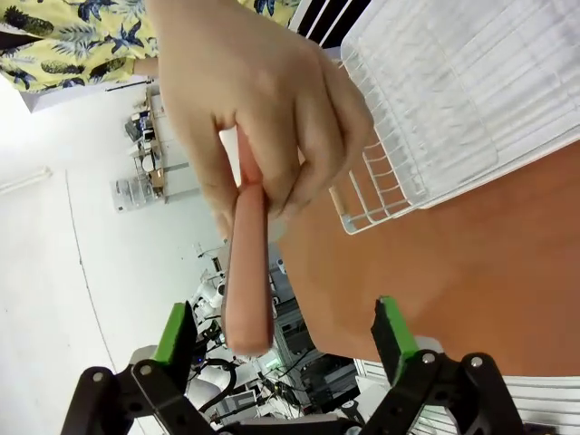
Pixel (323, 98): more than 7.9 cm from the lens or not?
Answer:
Yes
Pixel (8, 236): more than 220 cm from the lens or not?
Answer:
Yes
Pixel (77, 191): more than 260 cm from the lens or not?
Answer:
Yes
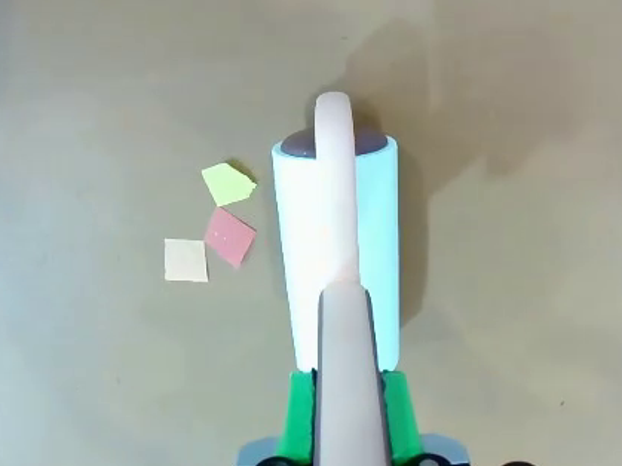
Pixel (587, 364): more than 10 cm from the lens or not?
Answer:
Yes
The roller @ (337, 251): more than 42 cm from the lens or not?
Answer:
No
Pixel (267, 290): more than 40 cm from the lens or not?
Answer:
No
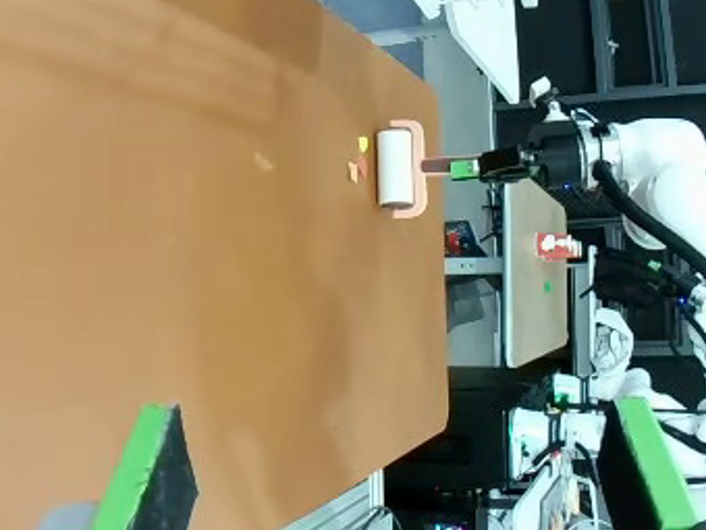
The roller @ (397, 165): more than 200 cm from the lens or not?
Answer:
No
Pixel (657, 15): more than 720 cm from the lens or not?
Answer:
No
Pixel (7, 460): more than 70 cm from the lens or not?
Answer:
No
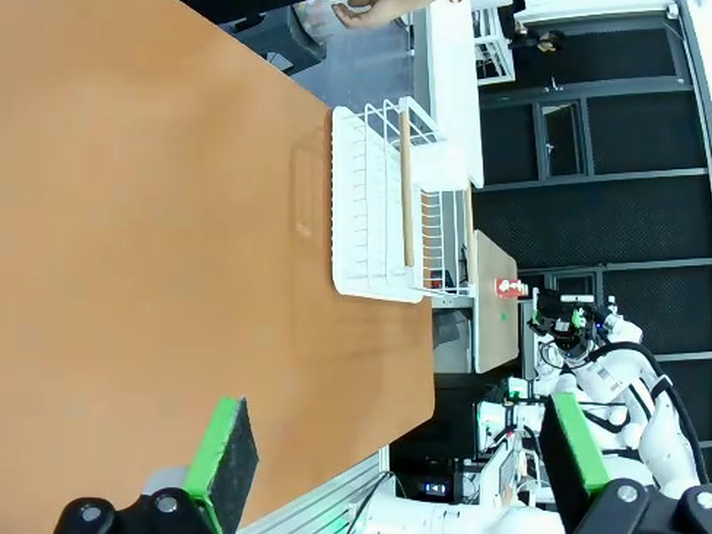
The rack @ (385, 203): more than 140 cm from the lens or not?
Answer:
No
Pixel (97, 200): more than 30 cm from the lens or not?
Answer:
Yes
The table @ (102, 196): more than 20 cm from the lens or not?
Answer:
Yes
